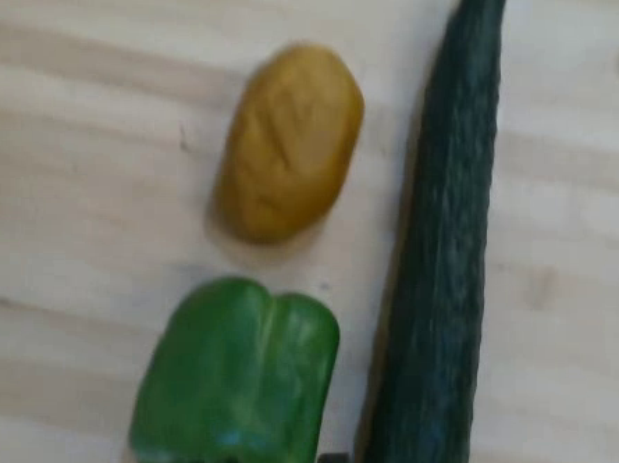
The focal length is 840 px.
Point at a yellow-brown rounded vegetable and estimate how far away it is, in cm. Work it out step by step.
Pixel: (301, 111)
Endpoints: (262, 240), (320, 46)
Apparent span = √((320 - 262)² + (240 - 46)²) = 202 px
True span ≈ 8.8 cm
Depth = focal length × true span / apparent span = 840 × 8.8 / 202 = 36.6 cm
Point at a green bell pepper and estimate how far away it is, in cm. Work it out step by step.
Pixel: (232, 392)
Endpoints: (147, 372), (320, 420)
Apparent span = √((320 - 147)² + (420 - 372)²) = 180 px
True span ≈ 6.4 cm
Depth = focal length × true span / apparent span = 840 × 6.4 / 180 = 29.9 cm
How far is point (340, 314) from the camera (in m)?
0.38
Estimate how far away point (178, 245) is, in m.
0.38
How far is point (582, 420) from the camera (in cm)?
37.1
